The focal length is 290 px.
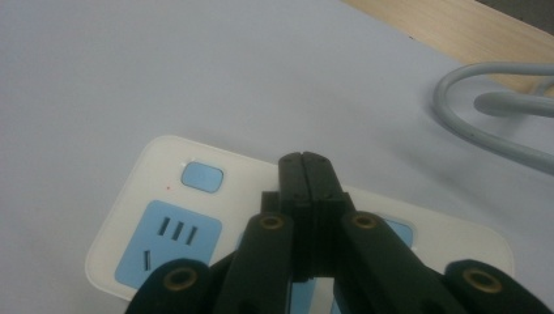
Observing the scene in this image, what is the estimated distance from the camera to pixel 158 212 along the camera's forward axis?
0.12 meters

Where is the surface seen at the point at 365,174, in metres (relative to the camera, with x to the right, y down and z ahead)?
(0.050, 0.010, 0.159)

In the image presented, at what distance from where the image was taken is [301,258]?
0.264 feet

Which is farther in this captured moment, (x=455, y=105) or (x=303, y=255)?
(x=455, y=105)

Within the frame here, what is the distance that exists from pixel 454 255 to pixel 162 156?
0.433 ft

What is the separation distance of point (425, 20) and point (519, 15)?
8.9 centimetres

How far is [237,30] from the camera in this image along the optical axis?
19.9cm

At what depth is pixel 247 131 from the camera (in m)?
0.17

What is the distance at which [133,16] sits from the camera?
20.4 centimetres

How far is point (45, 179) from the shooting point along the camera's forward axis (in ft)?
0.51

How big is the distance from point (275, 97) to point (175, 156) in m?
0.07

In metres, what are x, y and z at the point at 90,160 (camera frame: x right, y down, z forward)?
(-0.106, 0.002, 0.161)

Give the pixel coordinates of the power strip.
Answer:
(196, 223)

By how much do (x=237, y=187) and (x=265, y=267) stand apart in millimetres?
71

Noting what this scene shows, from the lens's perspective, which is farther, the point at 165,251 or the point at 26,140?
the point at 26,140

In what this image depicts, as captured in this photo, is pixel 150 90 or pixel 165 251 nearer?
pixel 165 251

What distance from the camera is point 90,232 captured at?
0.477 ft

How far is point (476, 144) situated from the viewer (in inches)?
6.56
